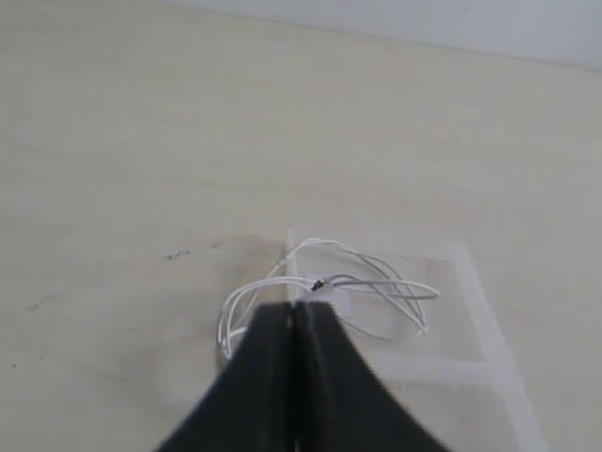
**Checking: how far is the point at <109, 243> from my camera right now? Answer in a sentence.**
Along the camera's viewing axis, the point at <109, 243> is 37.9 cm out.

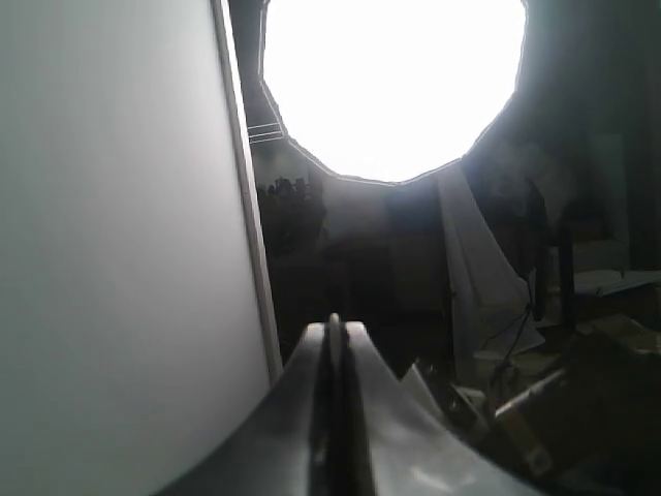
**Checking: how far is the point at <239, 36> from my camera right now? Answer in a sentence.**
Along the camera's viewing axis, the point at <239, 36> is 226.3 cm out.

